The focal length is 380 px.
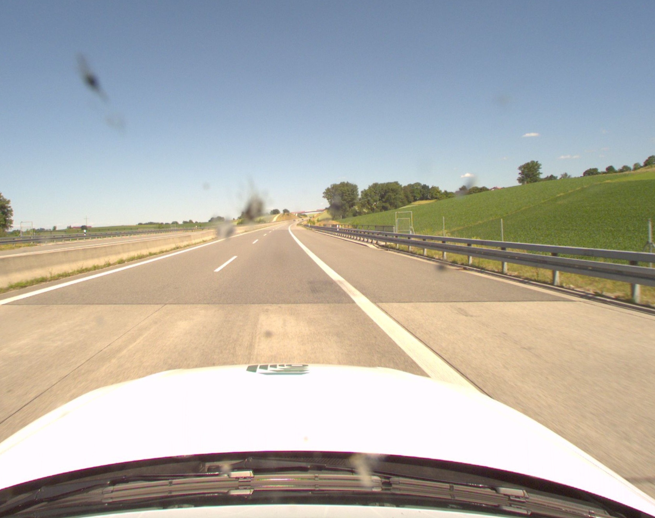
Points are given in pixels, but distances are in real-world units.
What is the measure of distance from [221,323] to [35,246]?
32562mm

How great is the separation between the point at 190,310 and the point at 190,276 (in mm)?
4404

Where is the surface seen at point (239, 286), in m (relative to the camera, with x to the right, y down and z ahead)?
(-2.18, 0.66, 9.09)

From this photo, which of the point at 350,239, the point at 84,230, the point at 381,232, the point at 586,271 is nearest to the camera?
the point at 586,271

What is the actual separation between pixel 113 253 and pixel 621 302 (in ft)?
51.2

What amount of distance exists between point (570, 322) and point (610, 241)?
3779 inches

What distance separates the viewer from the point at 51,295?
768 centimetres

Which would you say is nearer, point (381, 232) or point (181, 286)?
point (181, 286)

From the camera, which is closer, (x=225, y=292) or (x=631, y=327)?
(x=631, y=327)

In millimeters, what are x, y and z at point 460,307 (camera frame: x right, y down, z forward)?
(2302, 812, 7346)

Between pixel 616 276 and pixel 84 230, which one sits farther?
pixel 84 230

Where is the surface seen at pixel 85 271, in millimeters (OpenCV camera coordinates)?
(-8134, 435, 11759)

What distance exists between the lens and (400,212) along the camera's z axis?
85.6 feet

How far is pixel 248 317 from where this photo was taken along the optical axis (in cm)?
608

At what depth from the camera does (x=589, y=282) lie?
33.6ft

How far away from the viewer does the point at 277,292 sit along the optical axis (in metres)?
8.51

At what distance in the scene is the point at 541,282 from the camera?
10.2 metres

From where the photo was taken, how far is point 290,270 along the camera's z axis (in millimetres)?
12276

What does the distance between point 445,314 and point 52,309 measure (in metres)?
6.98

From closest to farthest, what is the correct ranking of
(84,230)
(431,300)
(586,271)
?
(431,300) → (586,271) → (84,230)

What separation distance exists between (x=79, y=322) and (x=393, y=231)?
2180 cm

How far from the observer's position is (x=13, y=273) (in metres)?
8.69

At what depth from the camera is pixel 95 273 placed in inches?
455
